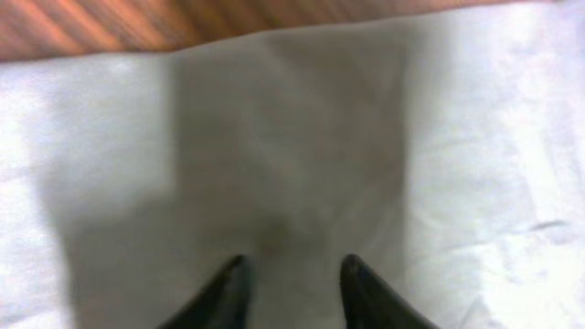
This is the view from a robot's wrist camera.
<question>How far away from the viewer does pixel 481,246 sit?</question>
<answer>155 mm</answer>
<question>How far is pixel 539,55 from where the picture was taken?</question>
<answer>162 mm</answer>
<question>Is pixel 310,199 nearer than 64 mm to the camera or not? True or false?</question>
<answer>false</answer>
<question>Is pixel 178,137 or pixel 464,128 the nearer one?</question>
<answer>pixel 178,137</answer>
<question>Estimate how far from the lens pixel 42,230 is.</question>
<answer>79 mm</answer>
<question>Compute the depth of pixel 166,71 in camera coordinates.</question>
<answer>89 mm</answer>
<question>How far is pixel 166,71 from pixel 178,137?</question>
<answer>20 mm</answer>
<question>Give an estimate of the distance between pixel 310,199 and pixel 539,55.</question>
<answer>158 mm</answer>
